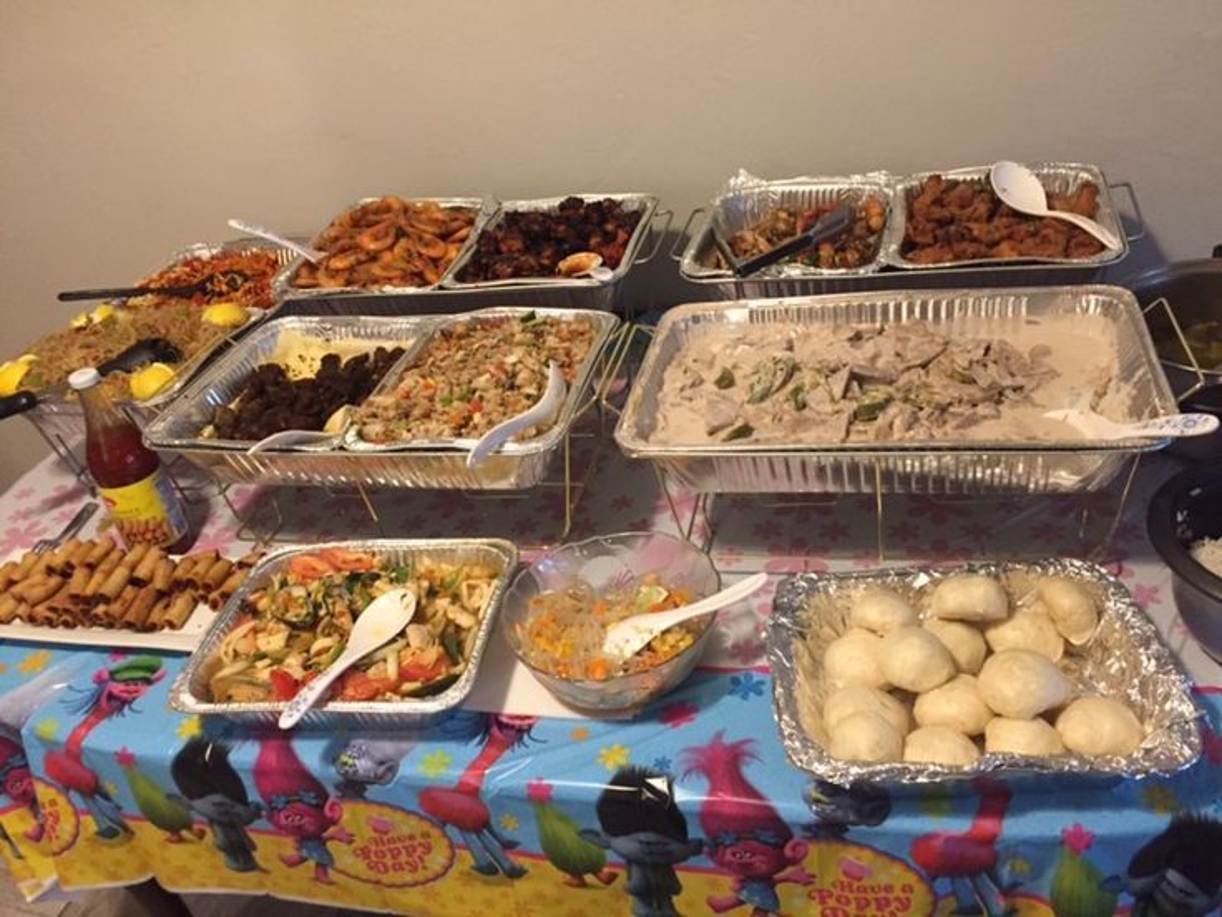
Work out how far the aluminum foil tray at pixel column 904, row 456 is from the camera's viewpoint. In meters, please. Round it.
It's 1.11 m away.
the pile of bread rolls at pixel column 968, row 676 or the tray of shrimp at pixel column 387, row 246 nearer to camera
Closer: the pile of bread rolls
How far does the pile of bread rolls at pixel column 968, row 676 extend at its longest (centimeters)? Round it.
I make the pile of bread rolls at pixel column 968, row 676 about 23 cm.
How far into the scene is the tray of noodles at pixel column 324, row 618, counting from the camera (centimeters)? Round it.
It's 117 cm away.
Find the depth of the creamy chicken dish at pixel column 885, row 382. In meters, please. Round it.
The creamy chicken dish at pixel column 885, row 382 sits about 1.23 m away.
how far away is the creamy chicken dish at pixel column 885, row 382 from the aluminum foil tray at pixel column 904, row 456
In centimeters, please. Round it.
About 14 cm.
